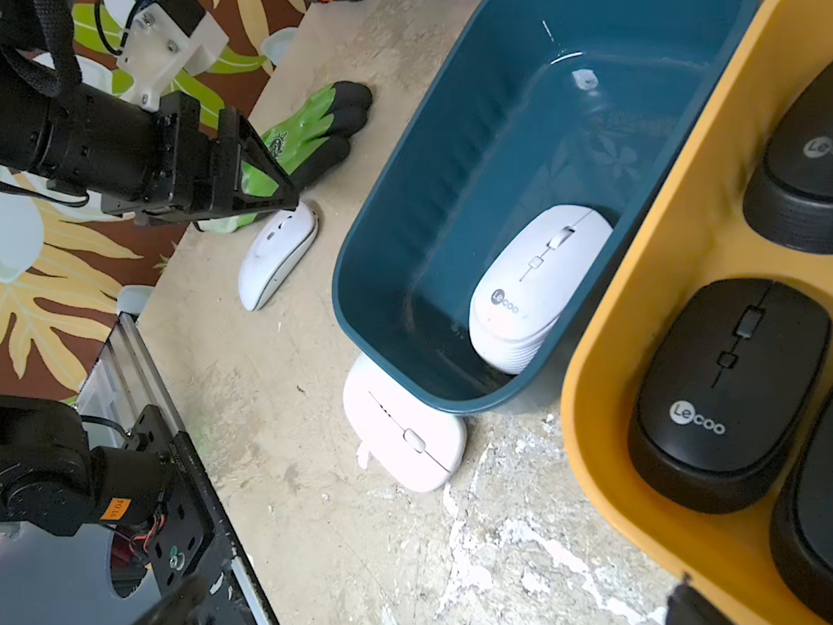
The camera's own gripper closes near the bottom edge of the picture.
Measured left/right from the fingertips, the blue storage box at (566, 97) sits 9.1 cm to the right.
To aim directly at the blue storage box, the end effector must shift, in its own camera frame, up.
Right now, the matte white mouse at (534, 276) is 19.1 cm from the gripper tips.
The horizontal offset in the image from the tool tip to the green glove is 12.0 cm to the left.
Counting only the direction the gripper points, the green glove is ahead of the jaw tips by 42.9 cm.
